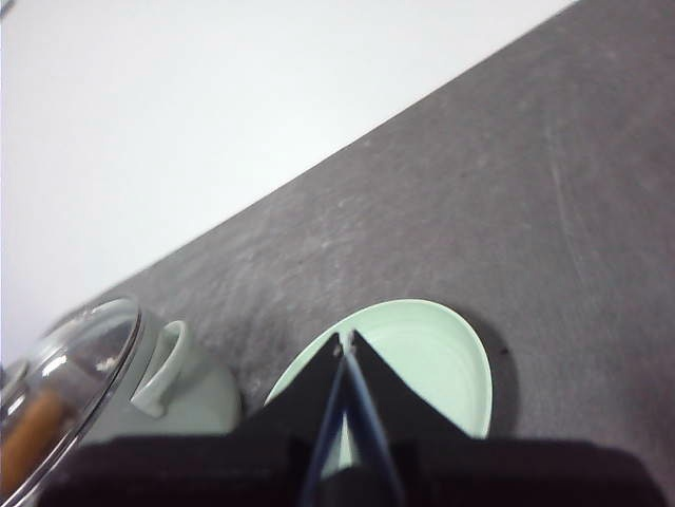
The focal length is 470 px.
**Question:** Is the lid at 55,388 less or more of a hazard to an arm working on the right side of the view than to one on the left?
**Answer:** Less

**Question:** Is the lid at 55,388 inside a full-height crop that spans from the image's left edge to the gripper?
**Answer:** Yes

